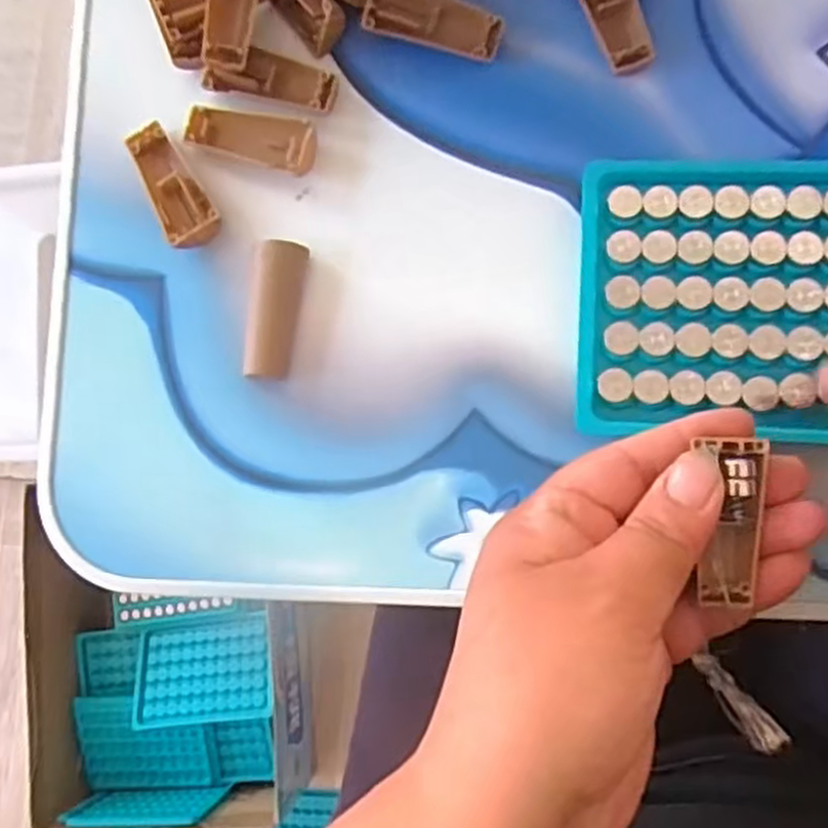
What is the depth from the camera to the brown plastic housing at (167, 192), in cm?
29.5
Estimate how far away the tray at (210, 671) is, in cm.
74.7
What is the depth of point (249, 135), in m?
0.291
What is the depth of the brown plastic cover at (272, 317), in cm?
28.6
